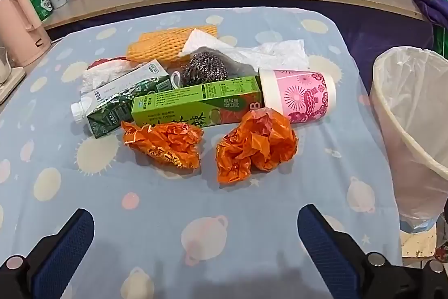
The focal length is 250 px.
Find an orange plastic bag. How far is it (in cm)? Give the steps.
Location: (264, 141)
Edges: (215, 155), (292, 130)
Size in the image = sqrt((292 - 215)^2 + (155 - 130)^2) = 81 px
True size: about 7.1 cm
Distance = focal length * true size / size in the image = 250 * 7.1 / 81 = 21.9 cm
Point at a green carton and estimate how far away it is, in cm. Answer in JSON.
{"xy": [218, 103], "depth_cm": 27.0}
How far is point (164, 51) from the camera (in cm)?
33.3
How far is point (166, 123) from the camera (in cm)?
26.3
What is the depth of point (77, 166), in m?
0.291
